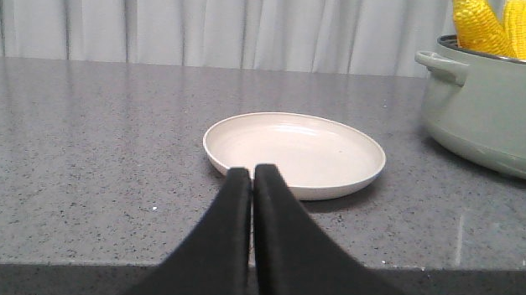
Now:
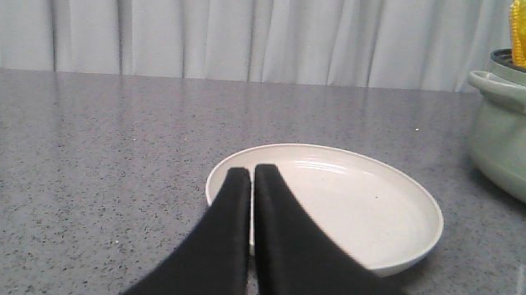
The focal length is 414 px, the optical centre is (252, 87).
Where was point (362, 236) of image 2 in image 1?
[324, 175]
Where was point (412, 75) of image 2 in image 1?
[387, 63]
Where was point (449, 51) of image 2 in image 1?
[420, 42]
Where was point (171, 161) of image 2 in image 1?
[174, 127]
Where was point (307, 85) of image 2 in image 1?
[294, 72]
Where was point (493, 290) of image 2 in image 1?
[420, 210]
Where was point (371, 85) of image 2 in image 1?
[351, 72]
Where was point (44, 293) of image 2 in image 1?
[83, 207]
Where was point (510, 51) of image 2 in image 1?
[455, 37]
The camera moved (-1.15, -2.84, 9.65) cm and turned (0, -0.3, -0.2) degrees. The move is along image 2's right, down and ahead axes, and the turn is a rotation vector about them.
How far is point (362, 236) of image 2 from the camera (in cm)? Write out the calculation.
Match in image 1: (324, 175)
Lens distortion: small
Without the rotation = (324, 175) rotated by (0, 0.3, 0.2) degrees = (326, 175)
Shift in y = 175 - 236 = -61 px
Pixels from centre = 175 - 87 = 88 px
Depth = (focal length · move down - pixels from centre · move ahead) / shift = (414 · (-2.84) - 88 · 9.65) / (-61) = (-1175.76 - 849.2) / (-61) = -2024.96 / (-61) = 33.2 cm
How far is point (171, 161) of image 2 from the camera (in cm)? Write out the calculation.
Match in image 1: (174, 127)
Lens distortion: small
Without the rotation = (174, 127) rotated by (0, 0.3, 0.2) degrees = (176, 127)
Shift in y = 127 - 161 = -34 px
Pixels from centre = 127 - 87 = 40 px
Depth = (focal length · move down - pixels from centre · move ahead) / shift = (414 · (-2.84) - 40 · 9.65) / (-34) = (-1175.76 - 386) / (-34) = -1561.76 / (-34) = 45.9 cm
